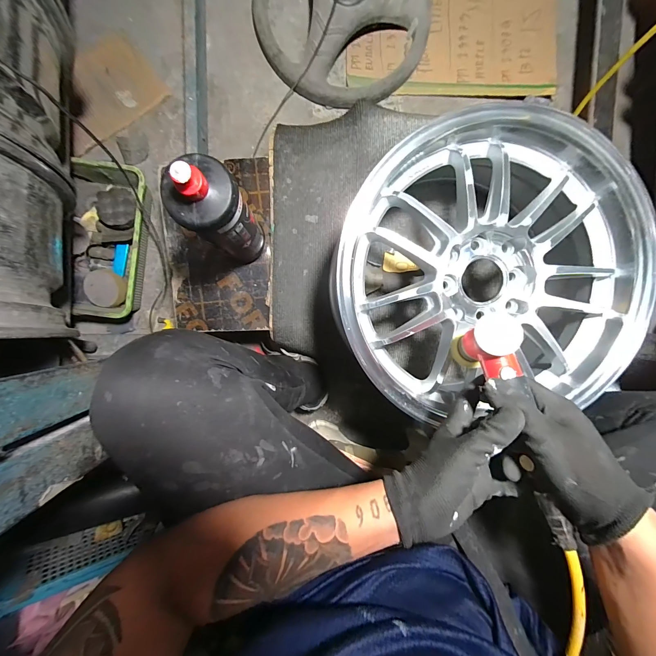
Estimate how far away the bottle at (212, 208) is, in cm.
42.0
